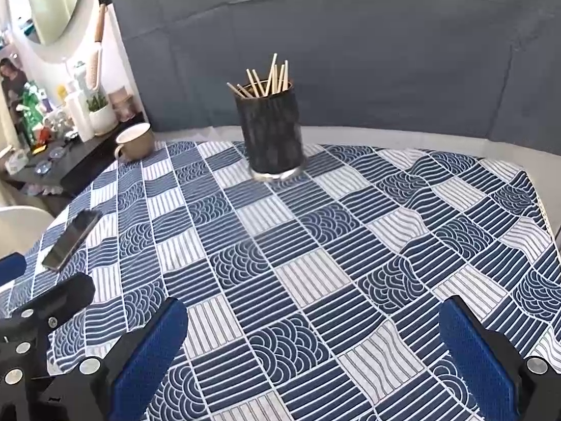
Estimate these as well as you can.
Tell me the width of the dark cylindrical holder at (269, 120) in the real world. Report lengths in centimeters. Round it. It's about 10 centimeters across.
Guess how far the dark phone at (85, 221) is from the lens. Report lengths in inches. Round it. That's 21 inches.
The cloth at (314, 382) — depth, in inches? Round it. Depth: 11 inches.
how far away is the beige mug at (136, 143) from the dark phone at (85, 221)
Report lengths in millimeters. Around 242 millimeters, point to point.
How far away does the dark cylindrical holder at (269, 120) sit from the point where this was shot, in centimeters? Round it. I'd estimate 50 centimeters.
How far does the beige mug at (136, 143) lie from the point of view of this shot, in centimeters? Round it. Roughly 68 centimeters.
